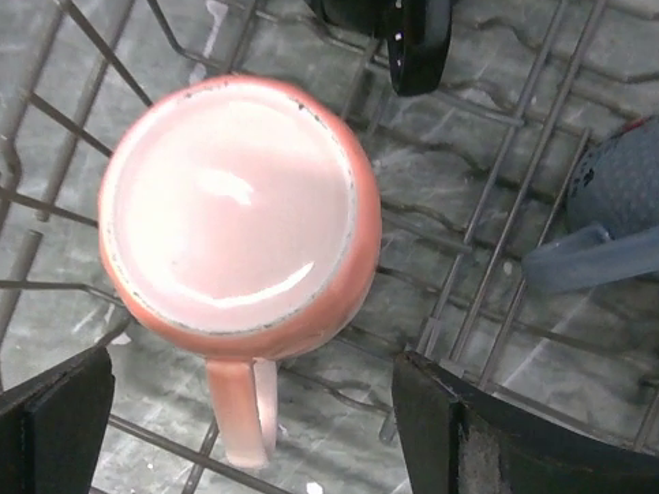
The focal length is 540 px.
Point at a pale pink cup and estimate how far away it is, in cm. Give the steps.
Location: (239, 199)
Edges: (161, 101), (322, 343)
Size in pixels = √((322 − 161)² + (343 − 101)²) = 291 px
Real size ≈ 8.4 cm
Distance = focal length × real size / size in pixels = 540 × 8.4 / 291 = 15.6 cm
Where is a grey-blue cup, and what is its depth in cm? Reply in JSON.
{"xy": [633, 193], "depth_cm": 18.3}
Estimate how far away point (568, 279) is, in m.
0.19
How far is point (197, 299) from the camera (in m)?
0.15
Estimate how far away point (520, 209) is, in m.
0.24
